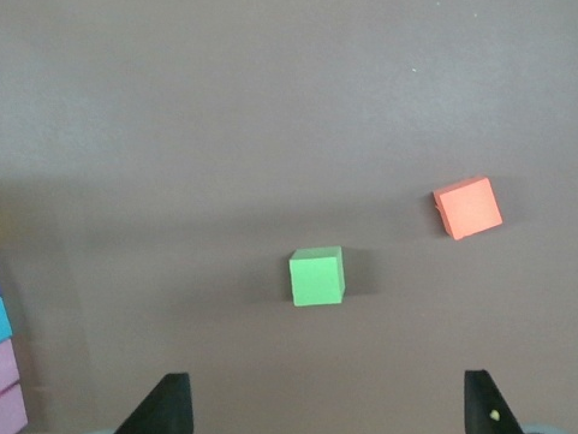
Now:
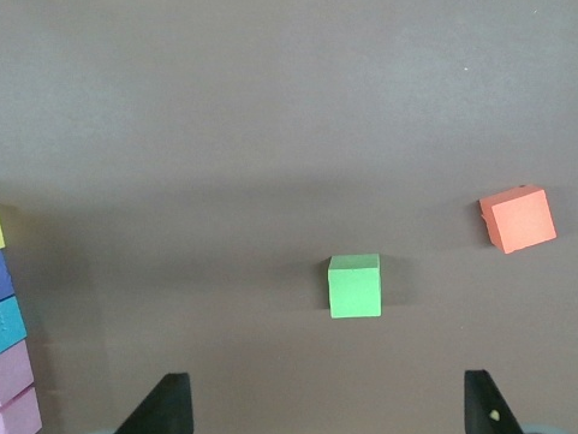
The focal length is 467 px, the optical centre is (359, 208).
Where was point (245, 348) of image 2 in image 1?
[218, 340]
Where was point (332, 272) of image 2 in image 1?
[294, 262]
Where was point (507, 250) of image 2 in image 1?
[457, 236]
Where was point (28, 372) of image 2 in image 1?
[13, 368]
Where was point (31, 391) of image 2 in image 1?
[17, 387]
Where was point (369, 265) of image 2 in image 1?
[329, 254]
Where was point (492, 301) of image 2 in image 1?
[450, 288]
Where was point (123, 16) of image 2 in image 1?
[97, 32]
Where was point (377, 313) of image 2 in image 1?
[338, 300]
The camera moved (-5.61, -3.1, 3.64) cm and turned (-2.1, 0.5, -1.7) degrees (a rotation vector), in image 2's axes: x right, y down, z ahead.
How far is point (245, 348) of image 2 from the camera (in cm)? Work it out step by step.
Match in image 1: (218, 340)
Lens distortion: small
With the camera's turn undone = (218, 340) rotated by (2.1, -0.5, 1.7) degrees = (211, 318)
Shift in x = 211 - 245 = -34 px
Pixels from centre = 211 - 359 = -148 px
Depth = (focal length * move right - pixels from centre * move ahead) / shift = (467 * (-5.61) - (-148) * 3.64) / (-34) = (-2619.87 - (-538.72)) / (-34) = -2081.15 / (-34) = 61.2 cm
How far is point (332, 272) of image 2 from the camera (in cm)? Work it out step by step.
Match in image 1: (294, 262)
Lens distortion: small
With the camera's turn undone = (294, 262) rotated by (2.1, -0.5, 1.7) degrees = (289, 243)
Shift in x = 289 - 332 = -43 px
Pixels from centre = 289 - 359 = -70 px
Depth = (focal length * move right - pixels from centre * move ahead) / shift = (467 * (-5.61) - (-70) * 3.64) / (-43) = (-2619.87 - (-254.8)) / (-43) = -2365.07 / (-43) = 55.0 cm
